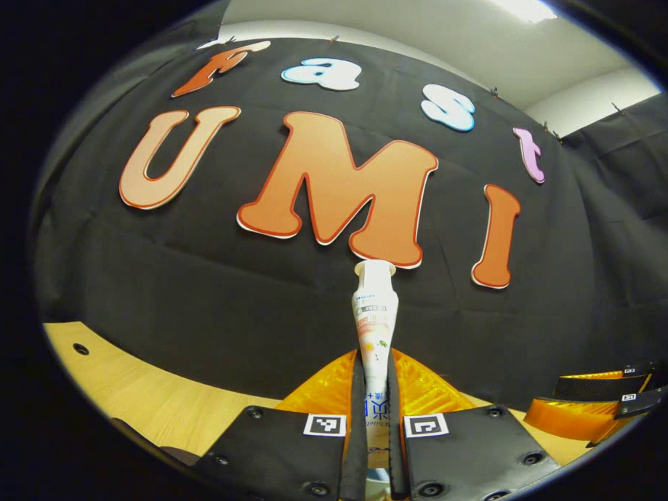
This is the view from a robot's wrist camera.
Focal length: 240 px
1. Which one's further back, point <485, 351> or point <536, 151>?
Point <536, 151>.
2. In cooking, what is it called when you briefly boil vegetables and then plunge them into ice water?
Blanching
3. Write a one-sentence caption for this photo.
A robotic gripper grasps a pale item in front of a dark cloth backdrop decorated with colourful lettering.
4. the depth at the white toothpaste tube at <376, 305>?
Approx. 6 inches.
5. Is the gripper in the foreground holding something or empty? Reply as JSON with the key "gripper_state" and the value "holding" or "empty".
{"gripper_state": "holding"}
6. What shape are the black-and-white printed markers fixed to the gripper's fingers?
They are square.
